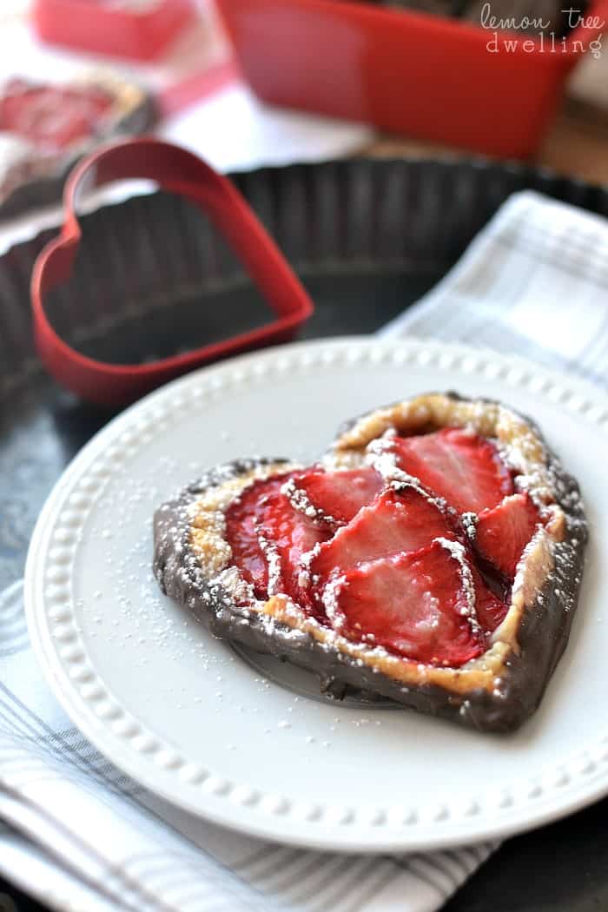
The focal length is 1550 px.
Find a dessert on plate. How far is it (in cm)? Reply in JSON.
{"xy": [394, 558], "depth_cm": 33.4}
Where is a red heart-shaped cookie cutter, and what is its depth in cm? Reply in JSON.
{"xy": [222, 216], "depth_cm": 45.1}
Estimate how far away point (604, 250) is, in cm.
44.0
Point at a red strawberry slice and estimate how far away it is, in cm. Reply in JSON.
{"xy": [410, 607], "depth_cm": 32.8}
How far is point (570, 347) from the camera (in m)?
0.437
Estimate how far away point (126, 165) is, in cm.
44.3
